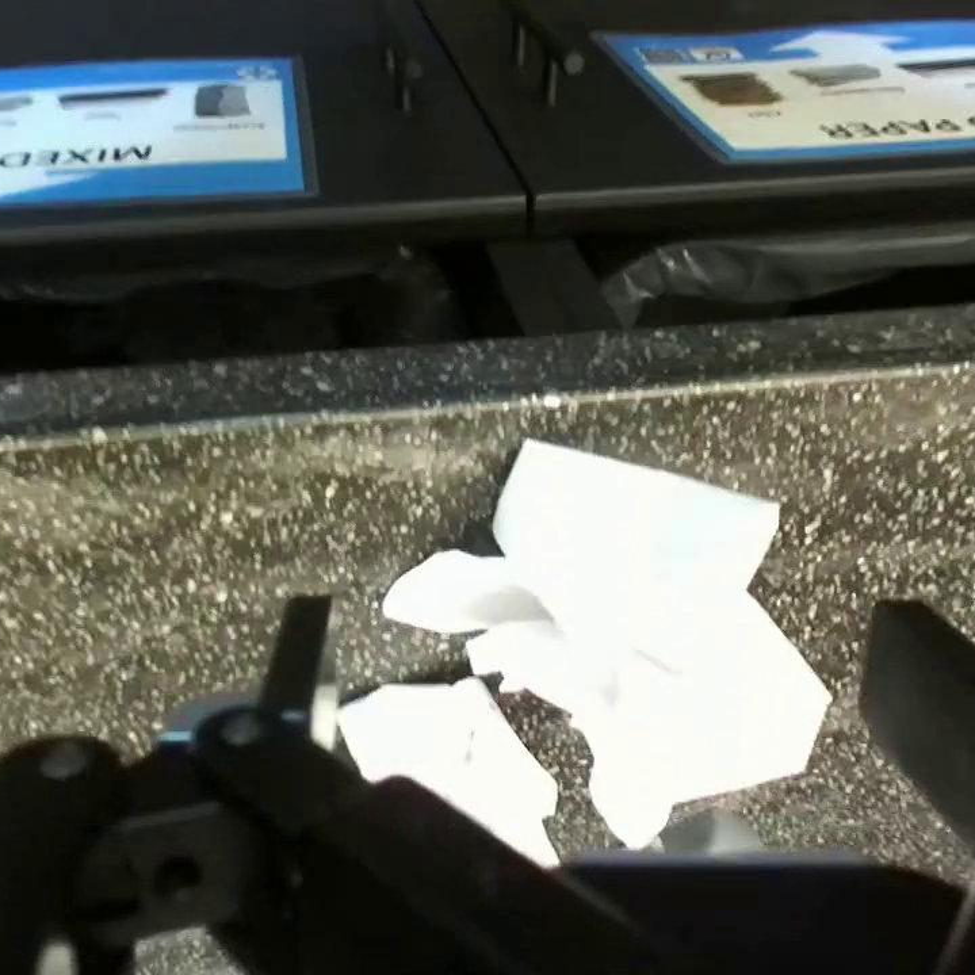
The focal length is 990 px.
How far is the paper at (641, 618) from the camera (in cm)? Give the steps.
True span ≈ 11.2 cm
Opposite edges: (505, 487), (800, 771)
Span in the image = √((800 - 505)² + (771 - 487)²) = 409 px
Depth = focal length · true span / span in the image = 990 · 11.2 / 409 = 27.1 cm
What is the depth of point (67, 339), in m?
0.461
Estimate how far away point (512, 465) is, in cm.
29.5
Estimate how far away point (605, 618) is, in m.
0.278
